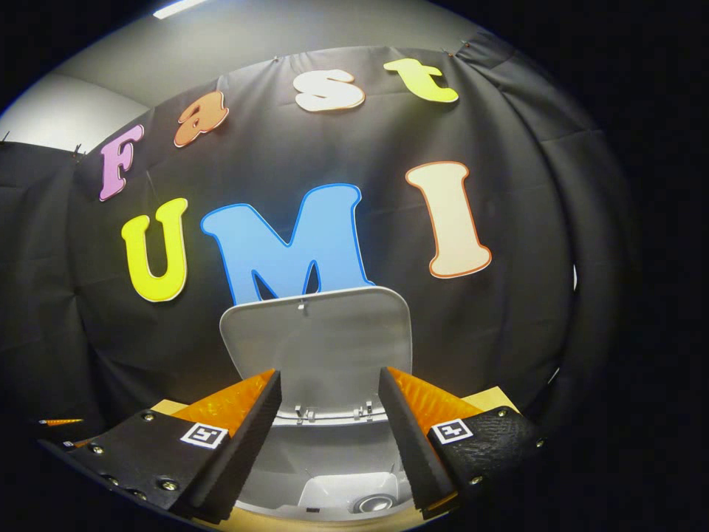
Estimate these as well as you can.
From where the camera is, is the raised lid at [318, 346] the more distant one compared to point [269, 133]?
No.

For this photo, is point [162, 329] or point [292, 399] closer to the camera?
Point [292, 399].

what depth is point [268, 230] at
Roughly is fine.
451 mm.

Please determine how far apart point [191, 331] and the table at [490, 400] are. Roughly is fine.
816 mm.

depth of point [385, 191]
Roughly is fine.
475 mm.

